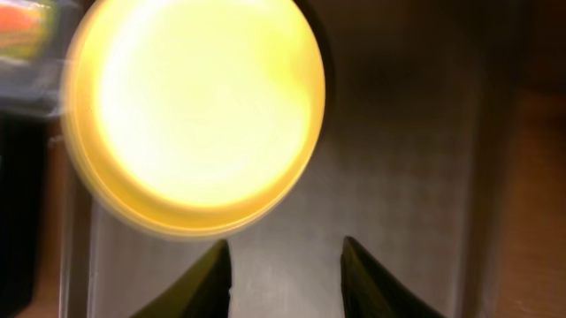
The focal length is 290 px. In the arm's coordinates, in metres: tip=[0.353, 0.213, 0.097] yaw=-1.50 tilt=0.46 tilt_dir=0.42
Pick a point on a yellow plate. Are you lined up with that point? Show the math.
Yellow plate: at (193, 96)
Spot straight below the gripper: (305, 209)
Error right in the picture ≈ -0.081 m
Error up in the picture ≈ 0.077 m
Picture right, in the arm's axes = (cos(yaw), sin(yaw)) = (cos(-1.50), sin(-1.50)) = (0.071, -0.997)
Picture up, in the arm's axes = (-sin(yaw), cos(yaw)) = (0.997, 0.071)
Move = error right × picture right + error up × picture up = -0.081 × (0.071, -0.997) + 0.077 × (0.997, 0.071) = (0.071, 0.086) m
Target = tip + move = (0.353, 0.213) + (0.071, 0.086) = (0.424, 0.299) m
Length of the move = √(0.071² + 0.086²) = 0.112 m
Lined up (within 0.02 m)? 0.112 ≥ 0.02, so no
